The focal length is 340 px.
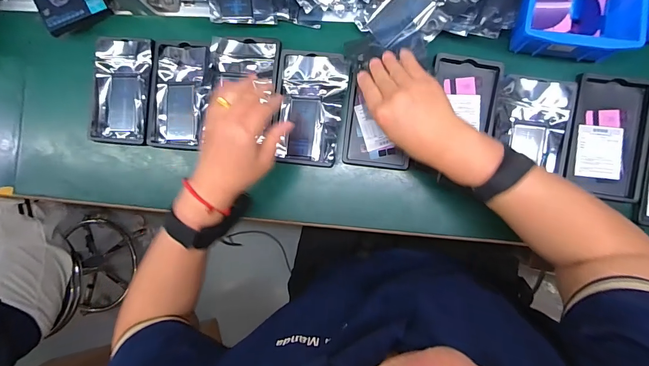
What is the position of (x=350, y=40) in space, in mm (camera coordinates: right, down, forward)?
(36, -202, 483)

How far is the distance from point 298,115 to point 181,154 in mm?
193

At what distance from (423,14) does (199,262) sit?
42.3 centimetres

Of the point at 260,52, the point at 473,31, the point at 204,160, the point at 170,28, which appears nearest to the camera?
the point at 204,160

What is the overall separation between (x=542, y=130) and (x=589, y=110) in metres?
0.07

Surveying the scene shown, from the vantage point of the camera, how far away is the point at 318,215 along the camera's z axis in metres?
0.53

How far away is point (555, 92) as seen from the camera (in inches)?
17.66

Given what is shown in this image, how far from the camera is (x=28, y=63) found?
546mm

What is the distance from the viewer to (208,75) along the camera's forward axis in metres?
0.50

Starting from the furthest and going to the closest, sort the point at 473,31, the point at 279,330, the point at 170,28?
the point at 170,28 > the point at 473,31 > the point at 279,330

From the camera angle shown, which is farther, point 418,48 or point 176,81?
point 176,81

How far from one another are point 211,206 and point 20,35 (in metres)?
0.47

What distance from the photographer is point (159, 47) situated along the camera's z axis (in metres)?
0.51

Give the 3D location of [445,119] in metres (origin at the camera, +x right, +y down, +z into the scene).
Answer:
(0.128, -0.066, 0.359)

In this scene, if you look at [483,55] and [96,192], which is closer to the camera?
[483,55]

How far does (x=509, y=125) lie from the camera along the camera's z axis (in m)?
0.46

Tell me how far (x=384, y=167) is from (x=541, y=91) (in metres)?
0.23

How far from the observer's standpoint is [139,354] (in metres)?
0.34

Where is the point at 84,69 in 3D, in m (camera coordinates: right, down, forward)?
(-0.373, -0.175, 0.529)

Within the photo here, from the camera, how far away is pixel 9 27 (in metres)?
0.54

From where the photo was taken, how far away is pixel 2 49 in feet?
1.80

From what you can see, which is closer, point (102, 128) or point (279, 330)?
point (279, 330)

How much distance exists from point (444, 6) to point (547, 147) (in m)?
0.23
